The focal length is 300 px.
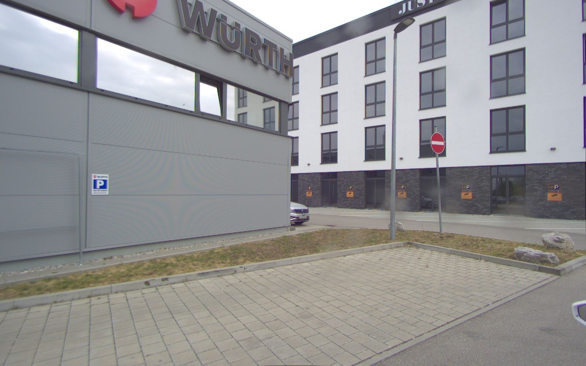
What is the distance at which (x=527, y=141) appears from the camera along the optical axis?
16937mm

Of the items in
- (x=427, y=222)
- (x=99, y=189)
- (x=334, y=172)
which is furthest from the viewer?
(x=334, y=172)

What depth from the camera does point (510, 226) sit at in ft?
37.9

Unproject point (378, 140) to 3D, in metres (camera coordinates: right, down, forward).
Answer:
(6.37, -3.25, 22.91)

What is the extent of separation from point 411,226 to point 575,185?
11.1 m

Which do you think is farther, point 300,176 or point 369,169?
point 300,176

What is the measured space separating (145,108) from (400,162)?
18.2 meters

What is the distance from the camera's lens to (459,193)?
19028 mm

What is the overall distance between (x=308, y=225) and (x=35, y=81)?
918cm

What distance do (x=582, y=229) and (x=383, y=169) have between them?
482 inches

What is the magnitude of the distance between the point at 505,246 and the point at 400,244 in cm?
226

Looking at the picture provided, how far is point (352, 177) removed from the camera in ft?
78.2

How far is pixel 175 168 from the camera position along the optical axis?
737 centimetres

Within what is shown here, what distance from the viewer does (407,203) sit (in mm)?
21039

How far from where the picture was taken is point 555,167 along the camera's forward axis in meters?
16.1

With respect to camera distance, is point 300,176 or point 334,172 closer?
point 334,172

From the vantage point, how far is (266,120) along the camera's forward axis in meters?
29.9

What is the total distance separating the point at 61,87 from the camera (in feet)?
18.4

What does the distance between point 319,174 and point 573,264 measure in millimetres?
20412

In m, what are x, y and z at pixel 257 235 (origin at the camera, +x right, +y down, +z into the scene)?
(-1.18, 1.49, 9.37)

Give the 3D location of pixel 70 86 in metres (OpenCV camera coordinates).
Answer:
(-4.26, -1.79, 5.69)

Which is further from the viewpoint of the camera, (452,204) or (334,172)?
(334,172)

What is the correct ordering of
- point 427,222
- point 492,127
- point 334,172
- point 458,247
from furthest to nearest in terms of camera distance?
1. point 334,172
2. point 492,127
3. point 427,222
4. point 458,247
